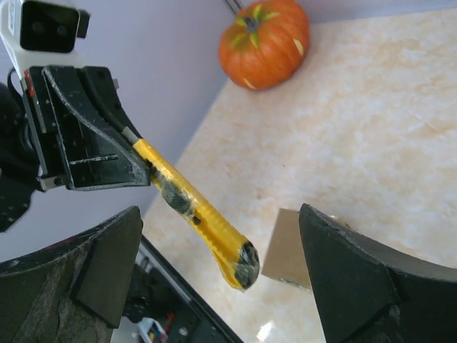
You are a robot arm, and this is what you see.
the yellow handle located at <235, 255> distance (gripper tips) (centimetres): 3.5
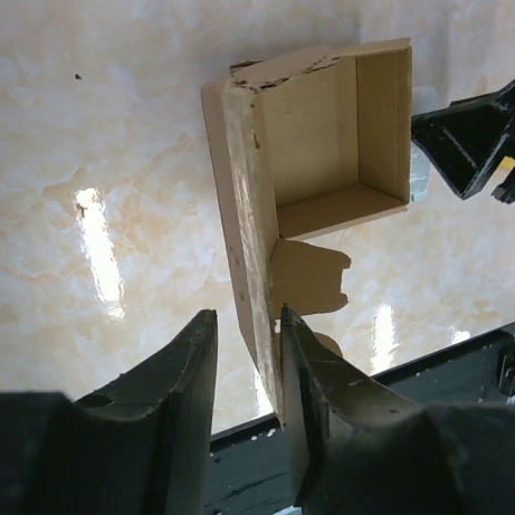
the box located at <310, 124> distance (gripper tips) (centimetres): 21.8
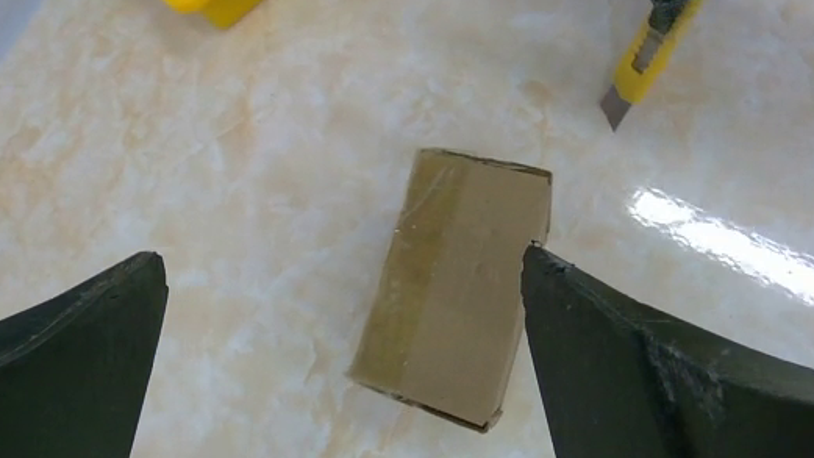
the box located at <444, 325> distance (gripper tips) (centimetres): 12.5
